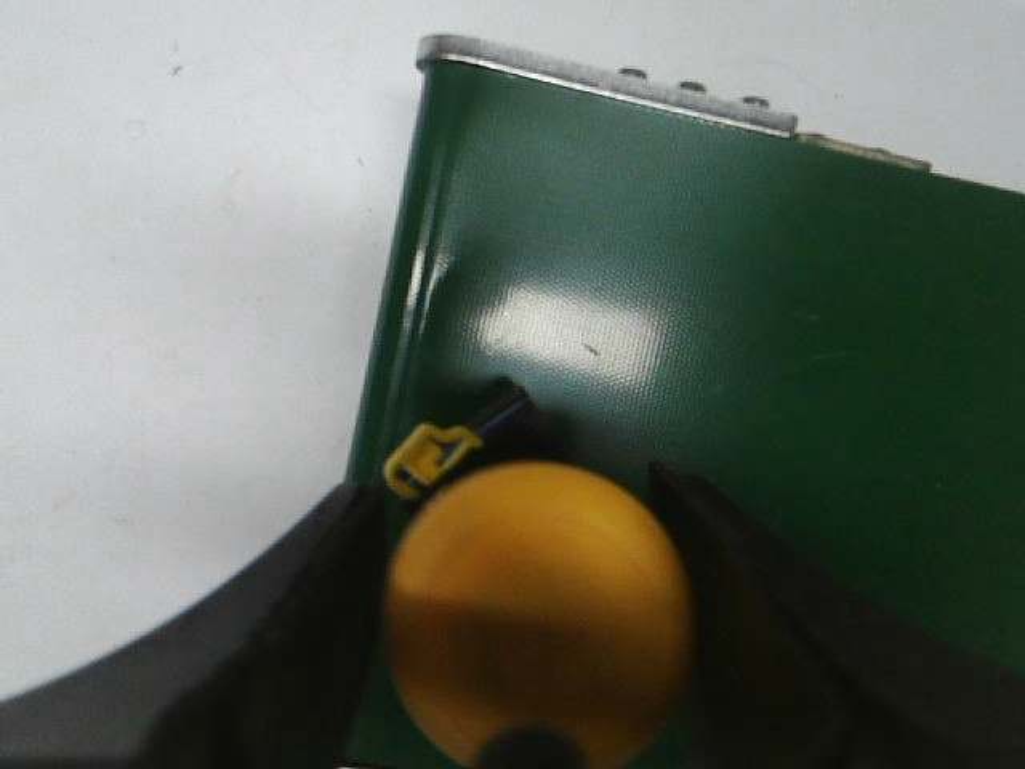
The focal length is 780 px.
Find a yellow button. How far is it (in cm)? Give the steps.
Location: (540, 606)
Endpoints: (385, 610), (690, 618)
Apparent size = √((690 - 385)² + (618 - 610)²) = 305 px
True size ≈ 4.2 cm
Depth = focal length · true size / apparent size = 780 · 4.2 / 305 = 10.7 cm
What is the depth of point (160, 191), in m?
0.224
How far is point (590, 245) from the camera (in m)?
0.168
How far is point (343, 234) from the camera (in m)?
0.231
